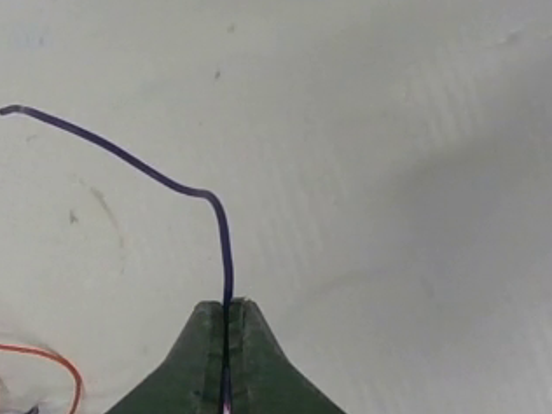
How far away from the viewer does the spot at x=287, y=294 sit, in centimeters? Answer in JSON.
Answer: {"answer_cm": 27.4}
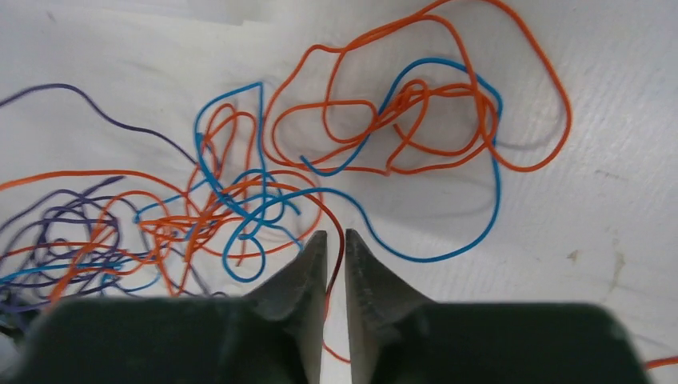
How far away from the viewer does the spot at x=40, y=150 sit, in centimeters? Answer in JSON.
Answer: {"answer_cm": 25.9}
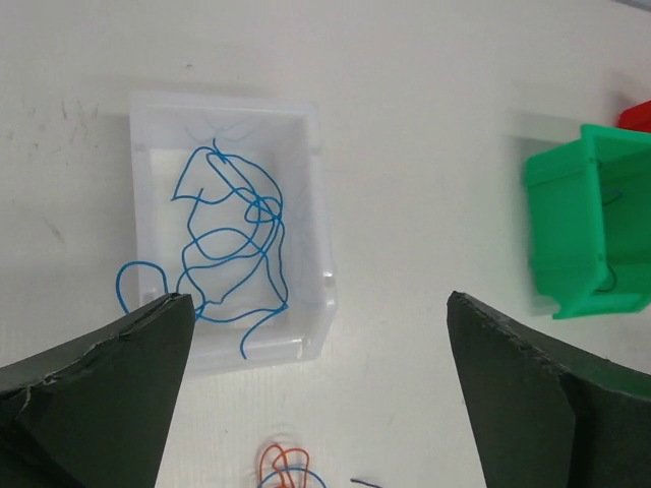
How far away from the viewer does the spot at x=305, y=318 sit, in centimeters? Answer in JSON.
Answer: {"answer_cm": 31.6}
